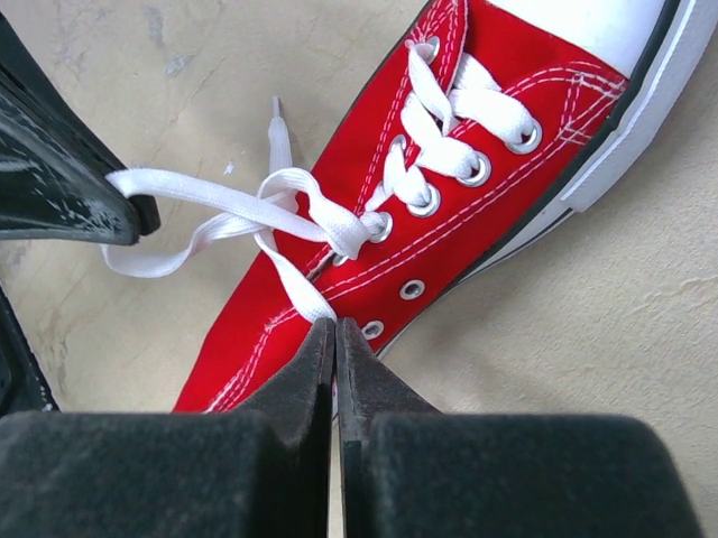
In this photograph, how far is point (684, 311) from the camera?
15.0cm

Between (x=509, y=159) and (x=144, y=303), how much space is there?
241 mm

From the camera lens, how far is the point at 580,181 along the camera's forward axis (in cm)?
14.2

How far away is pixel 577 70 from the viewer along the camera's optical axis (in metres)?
0.13

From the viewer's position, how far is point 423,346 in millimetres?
195

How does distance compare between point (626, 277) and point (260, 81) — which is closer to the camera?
point (626, 277)

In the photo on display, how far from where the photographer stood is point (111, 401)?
306 millimetres

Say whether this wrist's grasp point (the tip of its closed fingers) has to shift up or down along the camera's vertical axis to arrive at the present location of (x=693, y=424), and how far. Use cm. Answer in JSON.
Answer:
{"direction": "down", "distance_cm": 2.9}

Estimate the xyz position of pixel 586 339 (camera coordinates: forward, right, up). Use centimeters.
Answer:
(16.4, 7.5, -2.3)

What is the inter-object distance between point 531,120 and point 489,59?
29mm

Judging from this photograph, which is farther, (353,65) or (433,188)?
(353,65)

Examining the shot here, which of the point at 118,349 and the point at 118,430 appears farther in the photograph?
the point at 118,349

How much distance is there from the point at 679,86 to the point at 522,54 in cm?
4.4

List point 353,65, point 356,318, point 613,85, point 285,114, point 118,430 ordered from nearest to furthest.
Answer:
point 118,430 < point 613,85 < point 356,318 < point 353,65 < point 285,114

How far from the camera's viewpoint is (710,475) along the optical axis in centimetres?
14.4

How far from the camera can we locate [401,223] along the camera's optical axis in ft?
0.47

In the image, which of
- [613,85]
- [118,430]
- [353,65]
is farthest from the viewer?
[353,65]

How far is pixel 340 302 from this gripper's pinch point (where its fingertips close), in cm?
0.8

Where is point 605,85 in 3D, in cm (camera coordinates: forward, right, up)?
(12.8, 6.3, 4.7)

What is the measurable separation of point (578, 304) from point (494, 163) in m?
0.06

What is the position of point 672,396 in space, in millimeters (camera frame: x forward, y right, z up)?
(150, 95, -39)

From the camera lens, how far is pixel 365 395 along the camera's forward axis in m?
0.09

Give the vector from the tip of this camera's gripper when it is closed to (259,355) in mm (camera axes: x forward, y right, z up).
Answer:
(10, -25, -11)

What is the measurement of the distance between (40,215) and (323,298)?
92mm

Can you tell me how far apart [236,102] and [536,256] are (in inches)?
6.98

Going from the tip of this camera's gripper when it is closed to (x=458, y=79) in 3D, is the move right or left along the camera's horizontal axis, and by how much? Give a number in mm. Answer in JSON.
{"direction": "right", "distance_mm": 38}

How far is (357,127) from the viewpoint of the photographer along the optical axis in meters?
0.18
